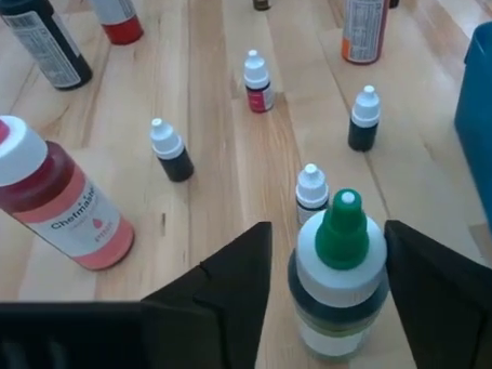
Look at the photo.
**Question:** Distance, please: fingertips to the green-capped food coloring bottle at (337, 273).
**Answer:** 1.4 centimeters

